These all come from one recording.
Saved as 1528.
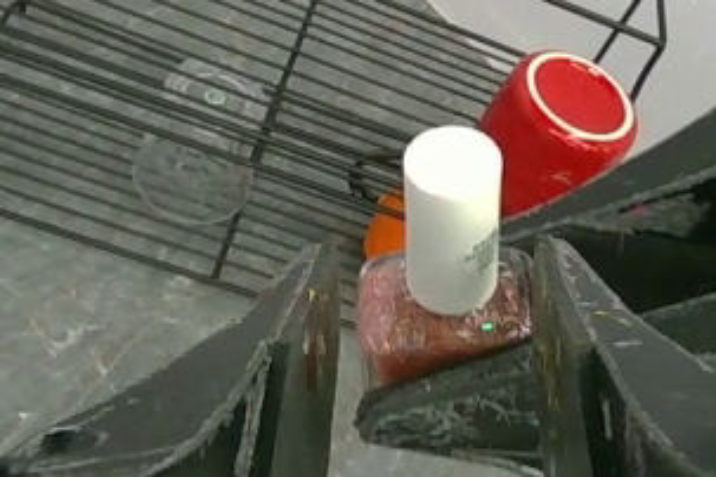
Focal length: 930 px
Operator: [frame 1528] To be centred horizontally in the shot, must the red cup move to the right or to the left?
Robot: left
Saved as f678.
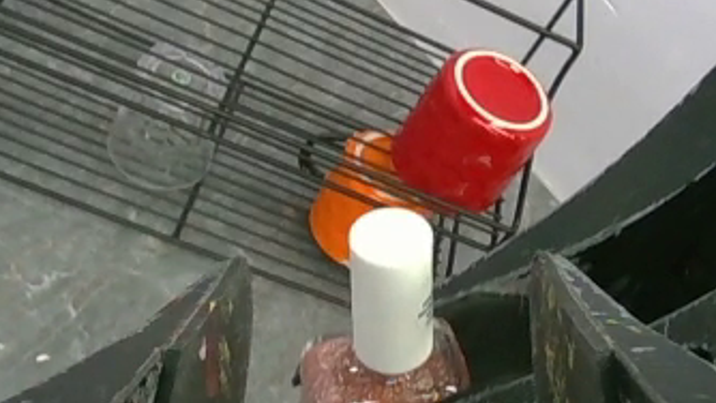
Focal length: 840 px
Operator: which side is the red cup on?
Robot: right
